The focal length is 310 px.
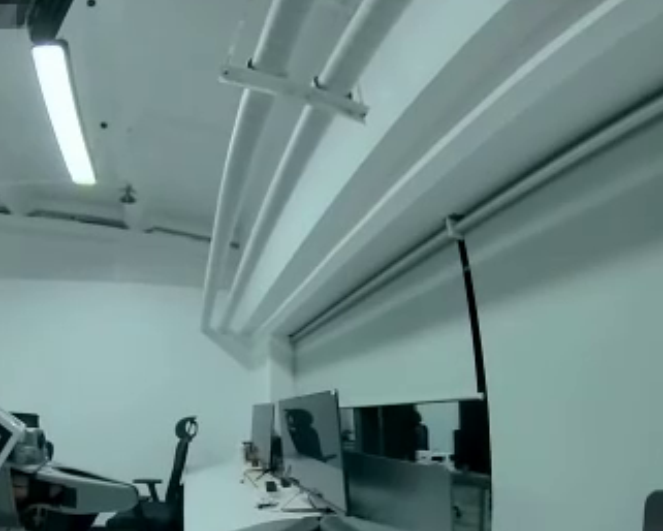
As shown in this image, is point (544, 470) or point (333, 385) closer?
point (544, 470)

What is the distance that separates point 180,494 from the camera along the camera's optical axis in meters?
1.636

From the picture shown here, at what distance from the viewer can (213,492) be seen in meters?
1.224

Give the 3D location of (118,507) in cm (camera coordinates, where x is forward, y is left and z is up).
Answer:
(19.8, 20.7, -21.4)

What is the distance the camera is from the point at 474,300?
0.999 metres

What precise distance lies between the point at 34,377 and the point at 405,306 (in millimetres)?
3289

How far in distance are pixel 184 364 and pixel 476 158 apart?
2978 mm

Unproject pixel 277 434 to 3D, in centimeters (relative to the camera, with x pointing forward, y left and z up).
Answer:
(156.9, 31.0, -94.8)

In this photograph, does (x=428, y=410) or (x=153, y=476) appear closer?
(x=428, y=410)

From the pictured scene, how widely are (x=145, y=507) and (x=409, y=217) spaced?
232.9cm

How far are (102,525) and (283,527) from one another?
3391 mm

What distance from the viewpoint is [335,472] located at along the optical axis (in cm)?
74.3

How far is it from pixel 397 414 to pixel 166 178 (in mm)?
2935

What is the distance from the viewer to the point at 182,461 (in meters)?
1.764

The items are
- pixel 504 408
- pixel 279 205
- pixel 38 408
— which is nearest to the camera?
pixel 504 408

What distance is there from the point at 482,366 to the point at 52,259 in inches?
155.40

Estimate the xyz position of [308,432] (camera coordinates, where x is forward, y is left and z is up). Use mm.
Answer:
(950, 77, -563)

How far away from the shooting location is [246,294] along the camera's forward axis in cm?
264.8

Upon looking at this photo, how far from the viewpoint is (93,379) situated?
2356 mm

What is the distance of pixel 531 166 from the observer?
0.862 meters

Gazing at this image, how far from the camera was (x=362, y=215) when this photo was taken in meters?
1.447

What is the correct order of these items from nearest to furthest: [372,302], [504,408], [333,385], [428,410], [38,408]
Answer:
1. [504,408]
2. [428,410]
3. [372,302]
4. [333,385]
5. [38,408]

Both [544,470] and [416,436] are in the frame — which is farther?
[416,436]
